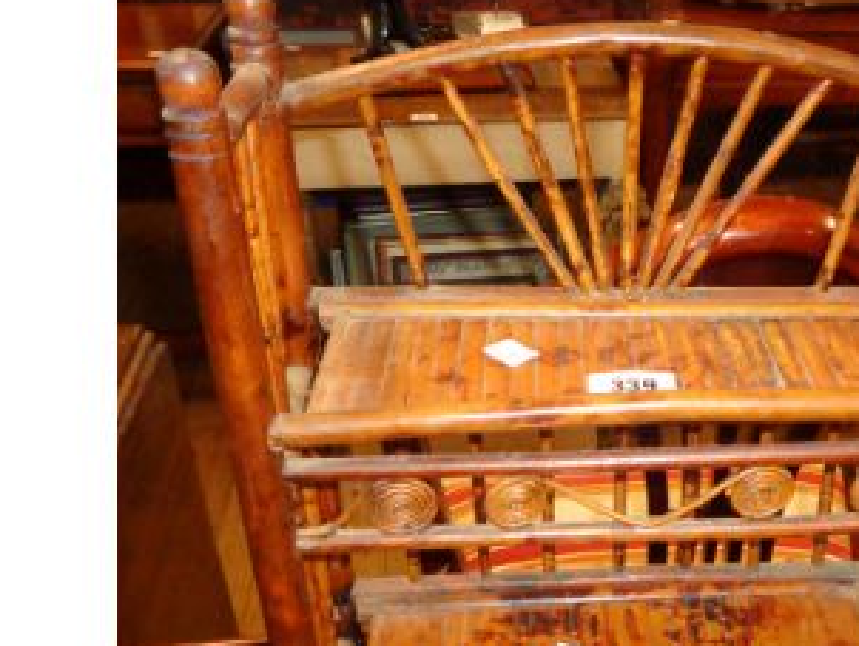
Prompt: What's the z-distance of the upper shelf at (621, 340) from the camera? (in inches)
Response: Approximately 36.8 inches.

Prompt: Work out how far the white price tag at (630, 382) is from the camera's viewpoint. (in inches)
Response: Approximately 34.6 inches.

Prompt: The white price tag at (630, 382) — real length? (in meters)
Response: Approximately 0.048 meters.

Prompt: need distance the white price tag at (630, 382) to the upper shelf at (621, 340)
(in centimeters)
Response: Approximately 6.0 centimeters.

